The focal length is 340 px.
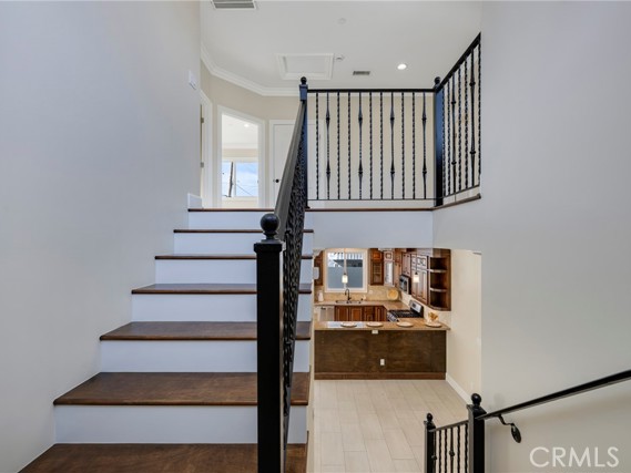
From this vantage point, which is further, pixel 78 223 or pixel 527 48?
pixel 527 48

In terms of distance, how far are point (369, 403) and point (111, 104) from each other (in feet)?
15.9

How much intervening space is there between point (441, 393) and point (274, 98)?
5.71 metres

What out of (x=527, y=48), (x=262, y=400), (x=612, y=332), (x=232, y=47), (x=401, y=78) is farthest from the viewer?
(x=401, y=78)

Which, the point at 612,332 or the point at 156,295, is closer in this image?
the point at 612,332

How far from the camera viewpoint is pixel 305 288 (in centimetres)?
199

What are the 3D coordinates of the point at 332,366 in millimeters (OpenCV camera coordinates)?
(287, 2236, 5832)

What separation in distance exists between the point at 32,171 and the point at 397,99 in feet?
20.3

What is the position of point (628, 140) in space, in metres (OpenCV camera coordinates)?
(1.07, -0.33, 1.16)

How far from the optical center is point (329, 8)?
389 centimetres

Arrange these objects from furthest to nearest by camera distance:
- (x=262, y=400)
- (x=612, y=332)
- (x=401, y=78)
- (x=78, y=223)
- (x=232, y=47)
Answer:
1. (x=401, y=78)
2. (x=232, y=47)
3. (x=78, y=223)
4. (x=612, y=332)
5. (x=262, y=400)

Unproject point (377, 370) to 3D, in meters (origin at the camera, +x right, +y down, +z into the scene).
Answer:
(1.07, 2.30, 5.81)

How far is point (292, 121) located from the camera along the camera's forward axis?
19.9ft

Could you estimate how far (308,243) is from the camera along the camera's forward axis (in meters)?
2.50

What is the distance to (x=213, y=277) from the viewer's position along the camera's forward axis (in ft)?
7.19

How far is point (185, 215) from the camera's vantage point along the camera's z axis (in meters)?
2.86

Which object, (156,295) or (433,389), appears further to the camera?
(433,389)

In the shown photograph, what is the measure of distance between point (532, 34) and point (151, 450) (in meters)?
2.57

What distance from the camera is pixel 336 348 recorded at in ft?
19.2

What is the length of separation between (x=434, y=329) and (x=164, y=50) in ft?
18.1

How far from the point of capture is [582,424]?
1.42 metres

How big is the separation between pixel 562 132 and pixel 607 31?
0.39 metres

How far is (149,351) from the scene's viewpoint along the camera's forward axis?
63.1 inches
